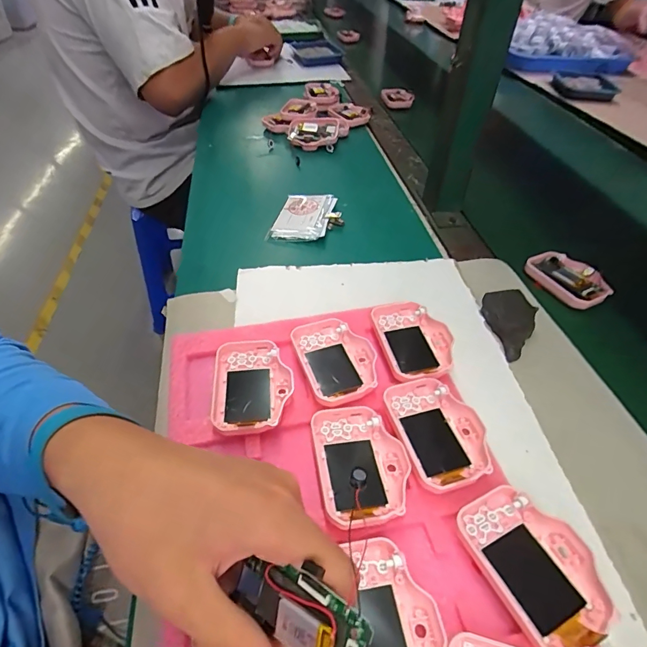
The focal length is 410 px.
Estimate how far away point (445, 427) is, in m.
0.291
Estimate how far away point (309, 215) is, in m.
0.529
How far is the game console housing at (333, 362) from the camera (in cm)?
34.4
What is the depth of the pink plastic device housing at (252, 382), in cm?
32.3
